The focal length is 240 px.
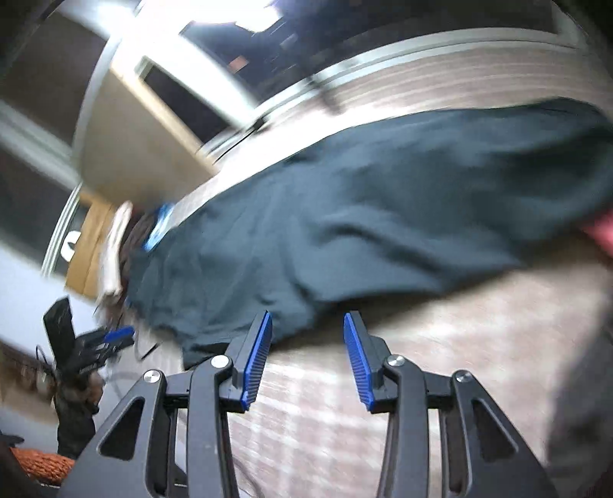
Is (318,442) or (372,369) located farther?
(318,442)

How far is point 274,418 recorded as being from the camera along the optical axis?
0.592ft

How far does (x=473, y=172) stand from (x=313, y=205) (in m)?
0.163

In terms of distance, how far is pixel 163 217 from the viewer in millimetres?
550

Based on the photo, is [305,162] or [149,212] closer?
[305,162]

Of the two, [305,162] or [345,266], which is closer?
[345,266]

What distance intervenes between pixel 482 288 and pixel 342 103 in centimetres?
33.4

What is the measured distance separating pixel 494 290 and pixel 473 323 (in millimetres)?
28

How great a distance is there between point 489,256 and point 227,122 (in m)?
0.529

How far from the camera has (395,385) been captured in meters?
0.065

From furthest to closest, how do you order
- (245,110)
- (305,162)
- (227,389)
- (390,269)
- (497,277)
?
1. (245,110)
2. (305,162)
3. (390,269)
4. (497,277)
5. (227,389)

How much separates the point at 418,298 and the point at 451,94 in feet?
0.869

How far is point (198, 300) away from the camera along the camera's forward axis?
319mm

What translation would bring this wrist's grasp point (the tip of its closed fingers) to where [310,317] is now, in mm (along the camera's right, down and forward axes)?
(2, 18, 71)

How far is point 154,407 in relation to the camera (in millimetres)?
47

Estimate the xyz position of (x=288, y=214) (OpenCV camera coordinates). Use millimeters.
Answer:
(-21, -46, 268)

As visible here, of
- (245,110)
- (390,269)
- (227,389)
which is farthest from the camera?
(245,110)

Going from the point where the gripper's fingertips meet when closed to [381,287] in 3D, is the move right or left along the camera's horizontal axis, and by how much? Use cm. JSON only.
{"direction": "right", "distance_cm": 5.6}

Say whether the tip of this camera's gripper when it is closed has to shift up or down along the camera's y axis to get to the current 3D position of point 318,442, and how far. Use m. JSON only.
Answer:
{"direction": "down", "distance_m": 0.120}

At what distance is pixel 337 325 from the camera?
0.615 feet

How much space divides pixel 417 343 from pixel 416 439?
4.68 inches

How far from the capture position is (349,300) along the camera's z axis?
18.8cm

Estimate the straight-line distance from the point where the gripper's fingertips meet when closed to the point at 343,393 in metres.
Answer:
0.082

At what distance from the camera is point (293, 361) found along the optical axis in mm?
196

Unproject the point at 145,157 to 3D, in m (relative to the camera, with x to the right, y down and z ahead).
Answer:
(-0.368, -0.222, 0.409)

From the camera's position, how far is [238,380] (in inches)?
2.65

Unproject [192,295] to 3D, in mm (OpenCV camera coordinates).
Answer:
(-180, 64, 335)
